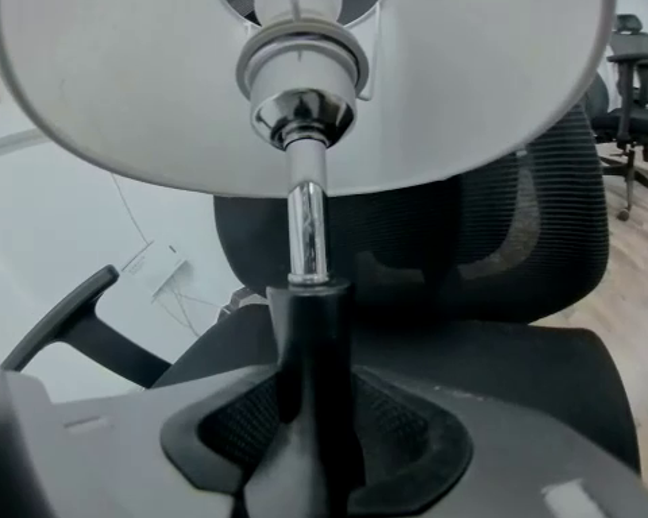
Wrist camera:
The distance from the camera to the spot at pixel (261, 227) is 0.25 m.
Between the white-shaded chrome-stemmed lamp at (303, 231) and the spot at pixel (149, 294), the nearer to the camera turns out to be the white-shaded chrome-stemmed lamp at (303, 231).
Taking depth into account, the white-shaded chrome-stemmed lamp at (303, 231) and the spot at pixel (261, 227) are 0.19 m apart.
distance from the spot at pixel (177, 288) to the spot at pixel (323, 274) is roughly 1.12 m
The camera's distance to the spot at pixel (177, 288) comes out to 0.90 m.
